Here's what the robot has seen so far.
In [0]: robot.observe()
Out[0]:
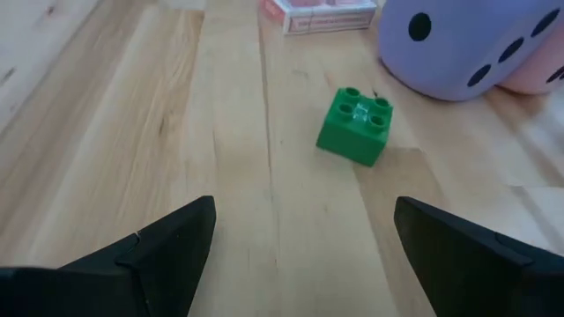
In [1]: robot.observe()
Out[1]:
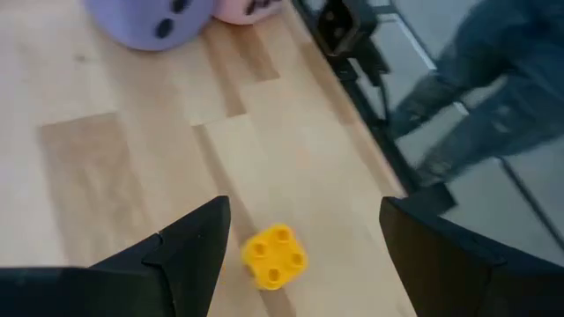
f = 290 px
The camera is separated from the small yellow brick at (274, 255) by sixteen centimetres.
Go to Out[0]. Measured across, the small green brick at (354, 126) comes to three centimetres.
